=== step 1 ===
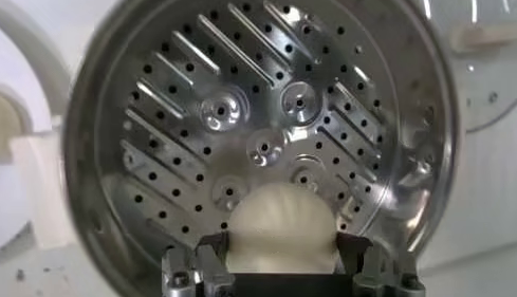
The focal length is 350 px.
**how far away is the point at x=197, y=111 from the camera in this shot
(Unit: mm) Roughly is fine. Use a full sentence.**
Looking through the camera, the point at x=197, y=111 is about 298 millimeters away.

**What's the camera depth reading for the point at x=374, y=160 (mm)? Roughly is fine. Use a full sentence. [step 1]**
The camera sees the point at x=374, y=160 at a depth of 345 millimeters.

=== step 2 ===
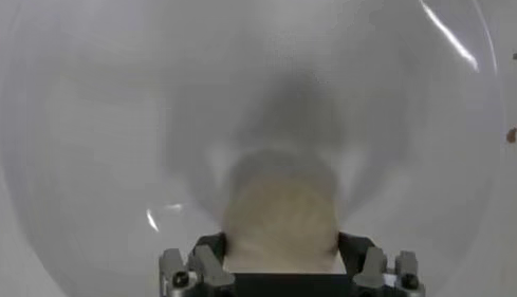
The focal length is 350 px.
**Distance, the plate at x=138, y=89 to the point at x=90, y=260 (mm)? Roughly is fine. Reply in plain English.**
Straight-line distance, the plate at x=138, y=89 to the point at x=90, y=260: 116 millimeters.

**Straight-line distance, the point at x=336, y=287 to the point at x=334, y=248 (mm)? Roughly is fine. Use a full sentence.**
The estimated distance from the point at x=334, y=248 to the point at x=336, y=287 is 76 millimeters.

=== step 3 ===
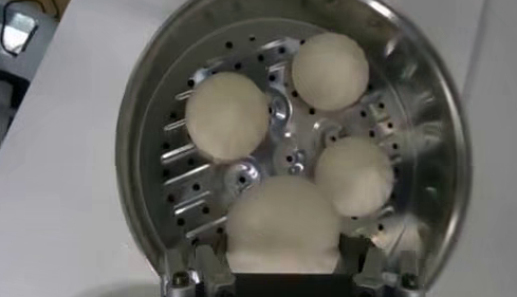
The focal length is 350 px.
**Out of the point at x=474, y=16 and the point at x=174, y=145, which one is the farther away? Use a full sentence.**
Comparing the point at x=174, y=145 and the point at x=474, y=16, the more distant object is the point at x=474, y=16.

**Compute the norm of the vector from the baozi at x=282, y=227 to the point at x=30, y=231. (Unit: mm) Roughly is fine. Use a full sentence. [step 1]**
The estimated distance from the point at x=30, y=231 to the baozi at x=282, y=227 is 352 millimeters.

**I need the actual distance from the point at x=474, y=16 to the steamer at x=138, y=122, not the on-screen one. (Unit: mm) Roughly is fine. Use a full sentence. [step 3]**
A string stretched from the point at x=474, y=16 to the steamer at x=138, y=122 would measure 611 millimeters.

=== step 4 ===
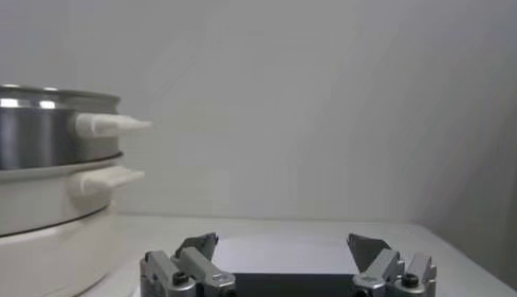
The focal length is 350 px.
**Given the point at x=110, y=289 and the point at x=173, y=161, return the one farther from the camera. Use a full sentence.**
In terms of distance to the camera, between the point at x=110, y=289 and the point at x=173, y=161 the larger belongs to the point at x=173, y=161.

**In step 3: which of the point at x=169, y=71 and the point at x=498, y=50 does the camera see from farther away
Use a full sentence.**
Out of the point at x=169, y=71 and the point at x=498, y=50, the one further from the camera is the point at x=498, y=50.

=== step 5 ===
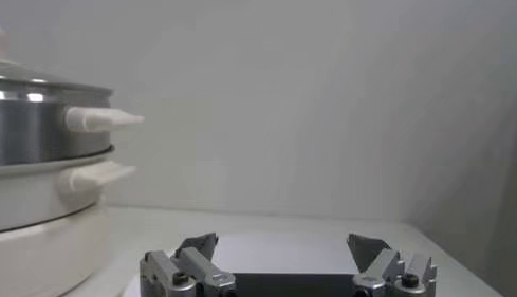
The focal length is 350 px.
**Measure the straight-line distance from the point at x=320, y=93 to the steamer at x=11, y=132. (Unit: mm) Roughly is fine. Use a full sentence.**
Taking depth into account, the point at x=320, y=93 and the steamer at x=11, y=132 are 516 millimeters apart.

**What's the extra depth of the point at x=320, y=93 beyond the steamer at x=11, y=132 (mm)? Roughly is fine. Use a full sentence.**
Behind the steamer at x=11, y=132, at a greater camera distance, sits the point at x=320, y=93, by 382 millimeters.

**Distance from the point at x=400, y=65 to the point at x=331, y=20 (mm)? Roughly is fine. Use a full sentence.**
The point at x=331, y=20 and the point at x=400, y=65 are 160 millimeters apart.

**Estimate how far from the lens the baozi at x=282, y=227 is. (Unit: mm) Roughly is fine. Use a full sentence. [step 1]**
Relative to the camera, the baozi at x=282, y=227 sits at a depth of 231 millimeters.

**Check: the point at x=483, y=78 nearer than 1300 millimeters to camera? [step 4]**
yes

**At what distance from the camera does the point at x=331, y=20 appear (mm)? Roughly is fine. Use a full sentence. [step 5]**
The range from the camera to the point at x=331, y=20 is 664 millimeters.

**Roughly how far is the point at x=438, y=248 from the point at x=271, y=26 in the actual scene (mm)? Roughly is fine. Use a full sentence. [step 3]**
In the real scene, the point at x=438, y=248 and the point at x=271, y=26 are separated by 256 millimeters, point to point.

